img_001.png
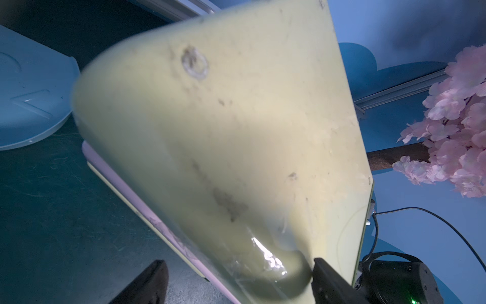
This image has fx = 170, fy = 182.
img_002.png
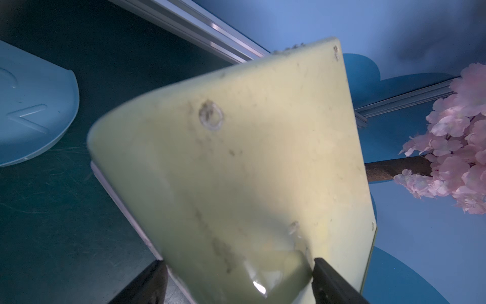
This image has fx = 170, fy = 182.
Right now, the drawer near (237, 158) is 5.8 cm from the gripper tips.
